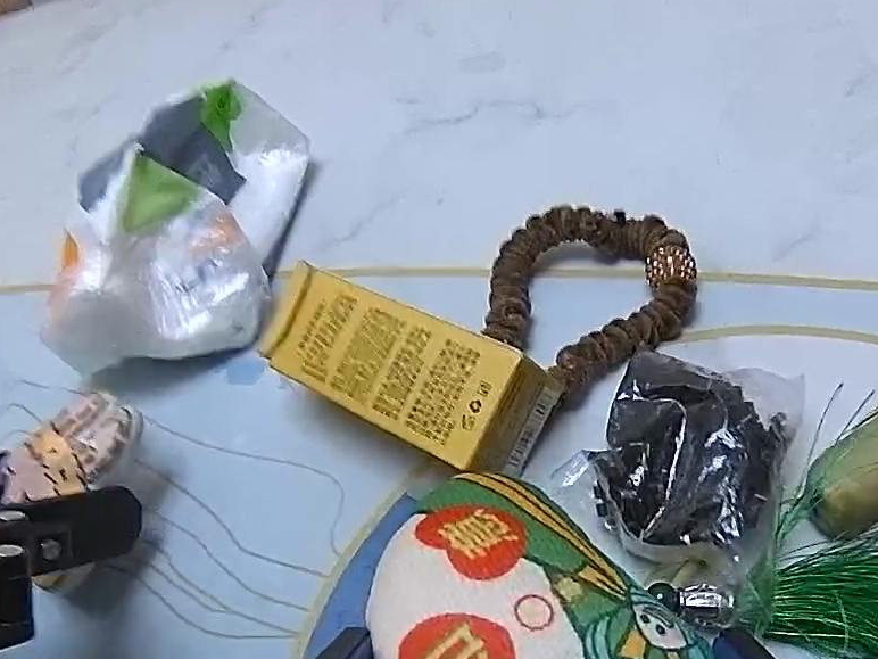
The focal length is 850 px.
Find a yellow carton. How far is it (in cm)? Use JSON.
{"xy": [436, 385], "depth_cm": 20.4}
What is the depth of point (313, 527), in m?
0.23
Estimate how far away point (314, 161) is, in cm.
32.0
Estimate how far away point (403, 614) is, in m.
0.14
